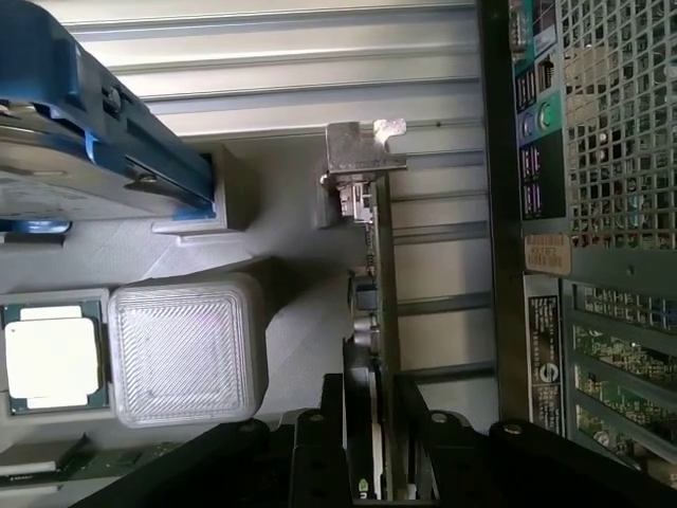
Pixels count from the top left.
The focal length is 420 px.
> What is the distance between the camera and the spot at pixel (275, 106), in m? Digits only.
0.222
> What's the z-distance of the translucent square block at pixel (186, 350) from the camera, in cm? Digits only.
7.9
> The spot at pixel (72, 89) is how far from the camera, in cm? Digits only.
7.2
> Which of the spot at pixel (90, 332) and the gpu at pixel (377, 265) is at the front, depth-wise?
gpu at pixel (377, 265)
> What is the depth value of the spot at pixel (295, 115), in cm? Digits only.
22.2
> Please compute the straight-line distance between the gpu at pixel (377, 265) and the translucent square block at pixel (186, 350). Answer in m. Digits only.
0.078
